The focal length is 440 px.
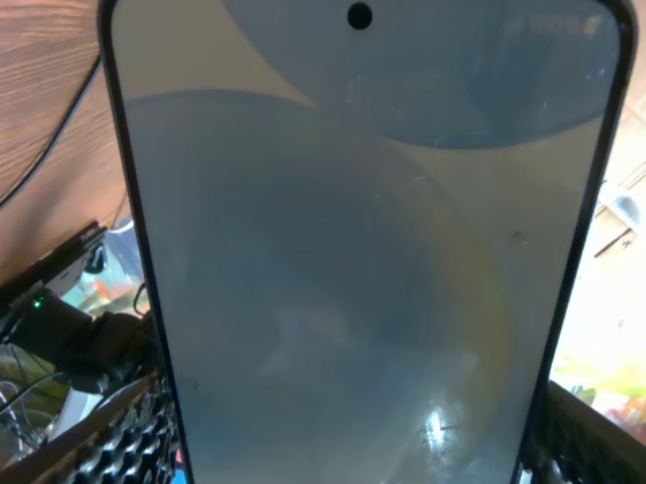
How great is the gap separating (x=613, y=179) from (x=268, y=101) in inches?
38.05

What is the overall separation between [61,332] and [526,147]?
53.7 centimetres

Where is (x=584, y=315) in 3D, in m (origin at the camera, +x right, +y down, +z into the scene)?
(0.638, 0.179, 1.008)

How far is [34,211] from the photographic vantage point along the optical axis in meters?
0.46

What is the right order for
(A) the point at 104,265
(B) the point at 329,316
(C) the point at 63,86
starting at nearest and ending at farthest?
(B) the point at 329,316, (C) the point at 63,86, (A) the point at 104,265

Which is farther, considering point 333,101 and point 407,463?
point 407,463

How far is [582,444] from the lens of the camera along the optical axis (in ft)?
0.22

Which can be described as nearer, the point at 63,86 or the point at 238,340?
the point at 238,340

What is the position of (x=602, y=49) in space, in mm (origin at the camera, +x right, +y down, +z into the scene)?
(38, -27, 56)

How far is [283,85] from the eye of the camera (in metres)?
0.06

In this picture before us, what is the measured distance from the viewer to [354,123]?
0.07 meters

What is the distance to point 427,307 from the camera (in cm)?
7.5

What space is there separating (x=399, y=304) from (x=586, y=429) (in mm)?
37

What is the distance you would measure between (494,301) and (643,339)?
4.011ft

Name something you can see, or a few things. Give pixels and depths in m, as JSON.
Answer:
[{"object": "phone", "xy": [362, 242], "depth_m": 0.072}]

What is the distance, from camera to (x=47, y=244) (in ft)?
1.73

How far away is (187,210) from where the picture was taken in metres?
0.07

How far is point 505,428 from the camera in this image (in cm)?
8.3
